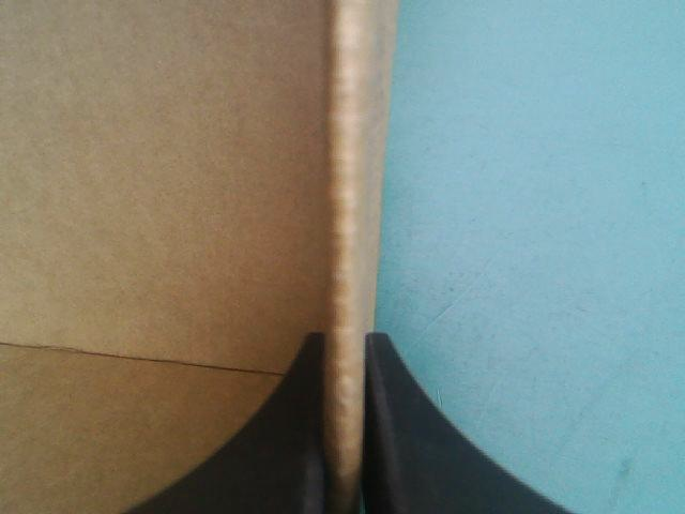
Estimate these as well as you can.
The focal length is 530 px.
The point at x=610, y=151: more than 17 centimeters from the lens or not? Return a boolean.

True

